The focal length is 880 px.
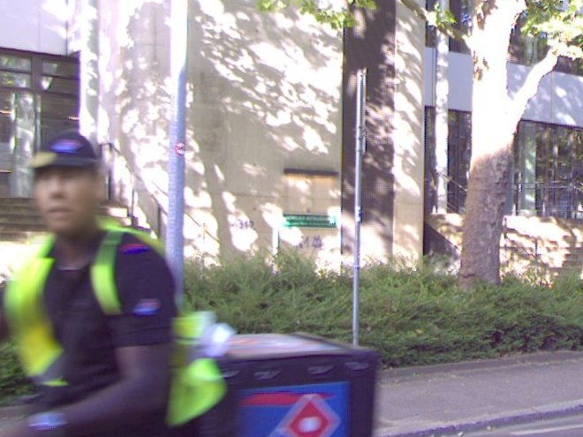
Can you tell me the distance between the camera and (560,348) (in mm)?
10898

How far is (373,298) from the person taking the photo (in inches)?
411

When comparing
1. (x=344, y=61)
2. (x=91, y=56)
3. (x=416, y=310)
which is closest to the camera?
(x=416, y=310)

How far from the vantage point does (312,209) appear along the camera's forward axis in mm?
18437

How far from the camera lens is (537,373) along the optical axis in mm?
9702

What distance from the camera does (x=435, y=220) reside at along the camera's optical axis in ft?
68.1

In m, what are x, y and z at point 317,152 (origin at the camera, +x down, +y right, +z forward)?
(-1.32, 0.59, 18.52)

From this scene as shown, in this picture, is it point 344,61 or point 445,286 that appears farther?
point 344,61

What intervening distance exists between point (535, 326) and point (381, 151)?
896 centimetres

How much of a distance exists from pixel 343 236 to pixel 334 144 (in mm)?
1867

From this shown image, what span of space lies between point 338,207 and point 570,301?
7993 mm

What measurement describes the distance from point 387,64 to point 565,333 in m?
9.67

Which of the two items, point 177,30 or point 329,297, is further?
point 329,297

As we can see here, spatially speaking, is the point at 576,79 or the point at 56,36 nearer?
the point at 56,36

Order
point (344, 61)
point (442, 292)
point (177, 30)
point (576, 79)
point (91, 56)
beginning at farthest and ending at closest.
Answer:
1. point (576, 79)
2. point (344, 61)
3. point (91, 56)
4. point (442, 292)
5. point (177, 30)

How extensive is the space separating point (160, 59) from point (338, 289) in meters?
8.11

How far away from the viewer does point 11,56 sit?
21959 millimetres

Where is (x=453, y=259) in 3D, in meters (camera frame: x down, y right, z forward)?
(0.56, 2.26, 12.08)

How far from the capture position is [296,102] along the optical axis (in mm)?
18317

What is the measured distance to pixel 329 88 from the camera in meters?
18.6

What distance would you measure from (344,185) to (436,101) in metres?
4.03

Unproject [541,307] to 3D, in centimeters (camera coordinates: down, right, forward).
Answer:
(111, 320, 1094)

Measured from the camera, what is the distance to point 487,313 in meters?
10.5
